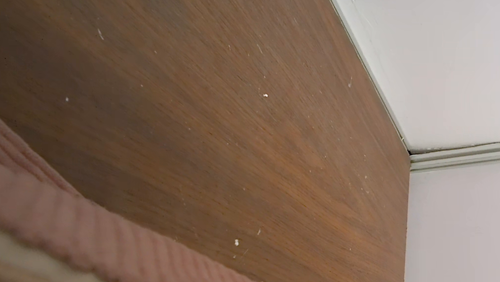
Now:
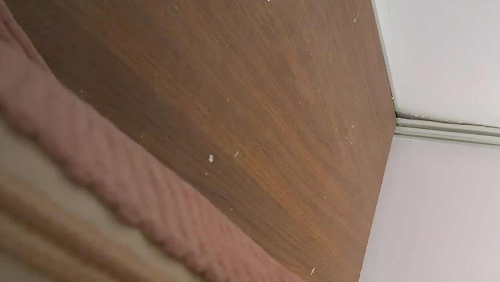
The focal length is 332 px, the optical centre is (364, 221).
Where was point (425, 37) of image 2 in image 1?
[418, 80]
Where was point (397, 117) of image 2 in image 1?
[411, 155]
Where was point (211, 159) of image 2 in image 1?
[236, 242]
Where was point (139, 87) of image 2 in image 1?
[168, 201]
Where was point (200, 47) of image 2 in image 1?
[213, 153]
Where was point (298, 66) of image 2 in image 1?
[303, 139]
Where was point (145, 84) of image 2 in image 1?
[172, 197]
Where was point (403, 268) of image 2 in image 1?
out of view
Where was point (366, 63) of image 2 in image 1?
[368, 116]
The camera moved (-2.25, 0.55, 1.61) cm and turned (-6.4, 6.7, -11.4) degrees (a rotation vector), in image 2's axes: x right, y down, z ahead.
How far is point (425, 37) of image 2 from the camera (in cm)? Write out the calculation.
Same point in image 1: (418, 80)
Lens distortion: small, but non-square pixels can throw off triangulation
Depth ≈ 55.3 cm
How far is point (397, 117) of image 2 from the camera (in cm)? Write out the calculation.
Same point in image 1: (411, 155)
Lens distortion: small, but non-square pixels can throw off triangulation
Depth ≈ 80.0 cm
